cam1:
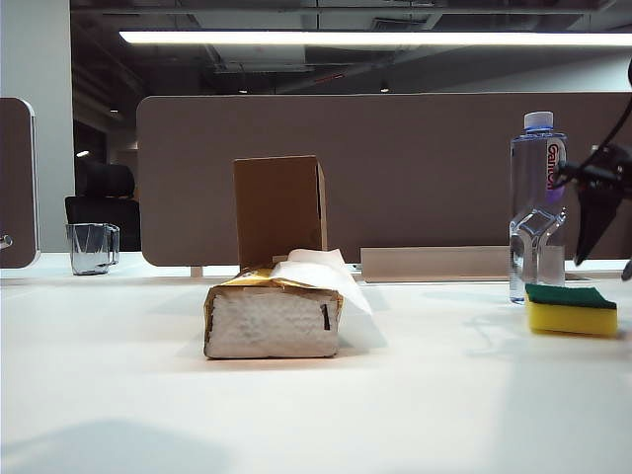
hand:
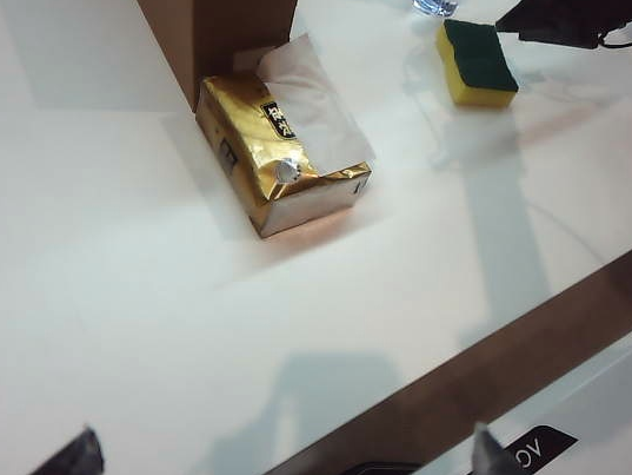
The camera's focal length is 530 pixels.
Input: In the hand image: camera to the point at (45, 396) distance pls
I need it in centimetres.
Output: The distance from the camera to the point at (45, 396) is 37.2 centimeters.
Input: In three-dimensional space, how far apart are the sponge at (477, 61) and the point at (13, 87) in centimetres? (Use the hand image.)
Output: The sponge at (477, 61) and the point at (13, 87) sit about 46.9 centimeters from each other.
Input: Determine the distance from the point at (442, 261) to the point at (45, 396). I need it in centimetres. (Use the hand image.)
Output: Measured point to point, the point at (442, 261) and the point at (45, 396) are 33.7 centimeters apart.
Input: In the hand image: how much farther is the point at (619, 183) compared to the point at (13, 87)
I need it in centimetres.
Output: The depth of the point at (619, 183) exceeds that of the point at (13, 87) by 12.5 centimeters.
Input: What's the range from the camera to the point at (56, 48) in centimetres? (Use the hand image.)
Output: Along the camera's viewing axis, the point at (56, 48) is 51.0 centimeters out.
